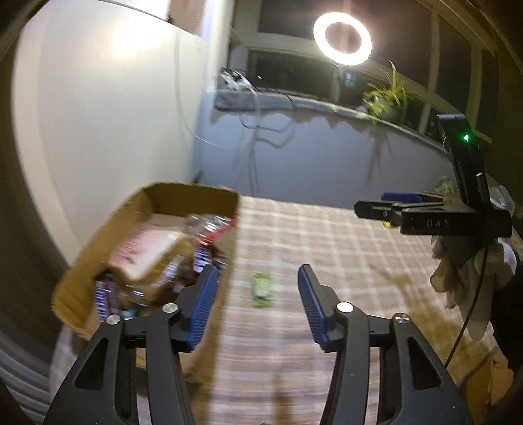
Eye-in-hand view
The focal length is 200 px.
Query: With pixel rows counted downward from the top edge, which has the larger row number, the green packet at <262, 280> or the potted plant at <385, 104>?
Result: the green packet
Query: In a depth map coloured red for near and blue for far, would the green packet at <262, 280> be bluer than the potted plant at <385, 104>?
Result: no
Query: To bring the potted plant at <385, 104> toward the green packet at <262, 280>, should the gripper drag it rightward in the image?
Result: no
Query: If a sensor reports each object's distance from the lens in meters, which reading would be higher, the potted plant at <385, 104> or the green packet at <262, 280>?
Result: the potted plant
